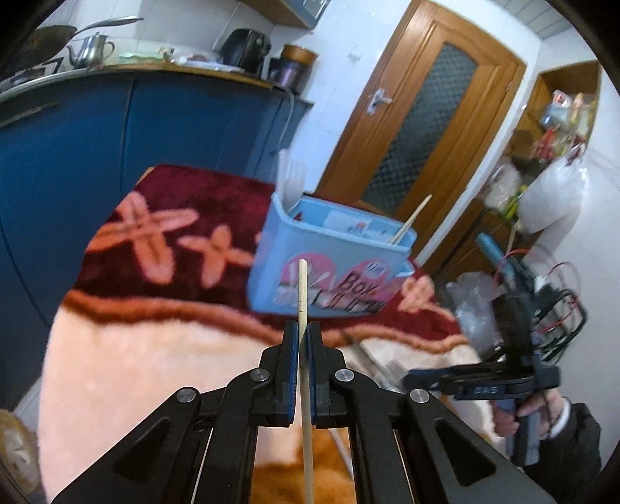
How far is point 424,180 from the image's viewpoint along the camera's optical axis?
1.31 m

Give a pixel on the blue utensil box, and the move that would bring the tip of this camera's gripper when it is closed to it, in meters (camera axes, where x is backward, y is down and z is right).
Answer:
[333,264], offset (-0.090, -0.036, 0.026)

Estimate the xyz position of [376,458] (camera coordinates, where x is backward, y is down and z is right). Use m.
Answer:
(-0.043, 0.048, 0.018)

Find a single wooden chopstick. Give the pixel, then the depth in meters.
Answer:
(302,289), 0.130 meters

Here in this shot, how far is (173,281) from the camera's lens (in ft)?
0.73

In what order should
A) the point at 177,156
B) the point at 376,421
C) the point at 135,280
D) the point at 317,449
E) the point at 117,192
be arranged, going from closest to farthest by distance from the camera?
the point at 376,421 < the point at 317,449 < the point at 135,280 < the point at 117,192 < the point at 177,156

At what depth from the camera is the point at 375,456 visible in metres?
0.04

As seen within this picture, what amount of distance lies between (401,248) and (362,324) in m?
0.11

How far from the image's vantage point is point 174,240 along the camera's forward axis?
0.857ft

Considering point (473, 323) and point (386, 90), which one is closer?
point (473, 323)

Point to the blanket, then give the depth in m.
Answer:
(154, 368), 0.152 m

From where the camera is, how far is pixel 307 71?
1.08 metres

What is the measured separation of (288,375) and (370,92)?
1527 millimetres

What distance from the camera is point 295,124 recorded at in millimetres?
1346

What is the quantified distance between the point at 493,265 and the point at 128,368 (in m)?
0.72

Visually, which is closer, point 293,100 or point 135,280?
point 135,280

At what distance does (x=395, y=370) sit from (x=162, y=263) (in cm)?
29.3

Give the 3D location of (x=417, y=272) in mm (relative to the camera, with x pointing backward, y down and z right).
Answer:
(-456, 14, 233)

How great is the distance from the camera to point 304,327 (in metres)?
0.12

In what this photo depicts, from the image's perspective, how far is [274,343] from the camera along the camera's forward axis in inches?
8.62
